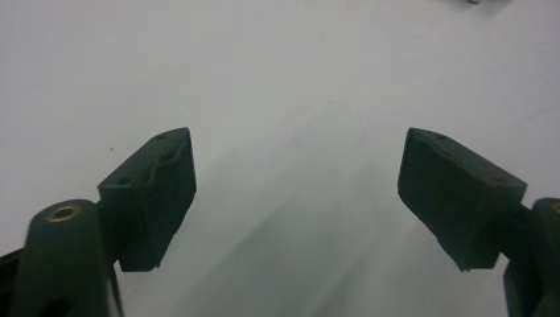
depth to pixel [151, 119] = 16.5 centimeters.
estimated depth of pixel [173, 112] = 16.7 centimeters.
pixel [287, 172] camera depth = 13.9 centimeters.
